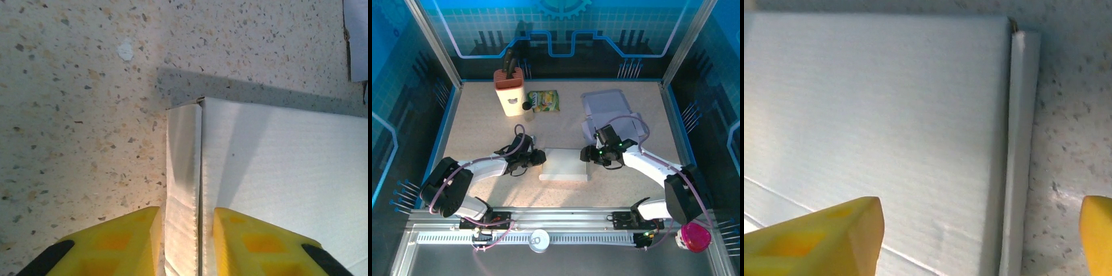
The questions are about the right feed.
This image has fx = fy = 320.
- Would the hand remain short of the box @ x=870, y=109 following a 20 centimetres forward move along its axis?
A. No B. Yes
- A. No
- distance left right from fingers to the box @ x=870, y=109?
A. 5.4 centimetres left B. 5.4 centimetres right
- A. 5.4 centimetres left
